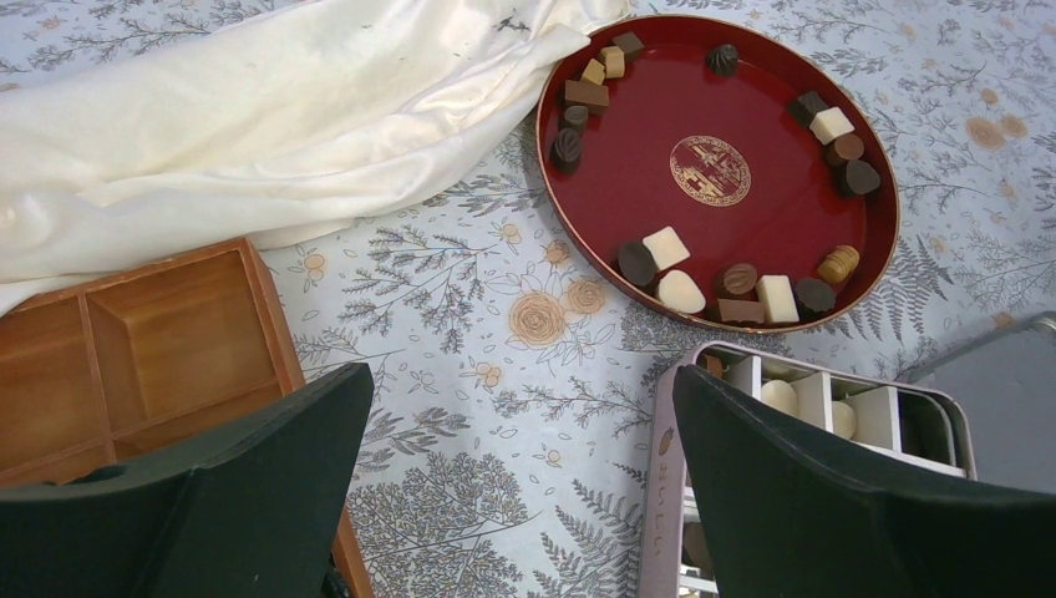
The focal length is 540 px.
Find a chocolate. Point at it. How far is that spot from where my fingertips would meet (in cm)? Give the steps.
Where the fingertips would meet: at (522, 372), depth ≈ 14.9 cm
Chocolate: at (565, 150), depth ≈ 40.8 cm
Ahead = object depth - fingertip depth = 40.8 - 14.9 = 25.9 cm
Right of the fingertips ≈ 2.9 cm
Down from the fingertips ≈ -13.7 cm
Total distance = sqrt(ahead^2 + right^2 + down^2) = sqrt(25.9^2 + 2.9^2 + (-13.7)^2) = 29.4 cm
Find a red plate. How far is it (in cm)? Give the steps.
Pixel: (778, 227)
Opposite edges: (544, 90), (888, 262)
Apparent size = sqrt((888 - 544)^2 + (262 - 90)^2) = 385 px
Physical size ≈ 29.8 cm
Depth = focal length * physical size / apparent size = 540 * 29.8 / 385 = 41.8 cm
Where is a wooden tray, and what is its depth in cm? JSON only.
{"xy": [148, 354], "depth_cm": 32.0}
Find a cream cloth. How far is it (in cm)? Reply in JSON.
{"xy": [295, 123], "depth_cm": 36.6}
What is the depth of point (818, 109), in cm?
46.8
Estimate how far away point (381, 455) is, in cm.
32.2
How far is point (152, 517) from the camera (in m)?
0.063
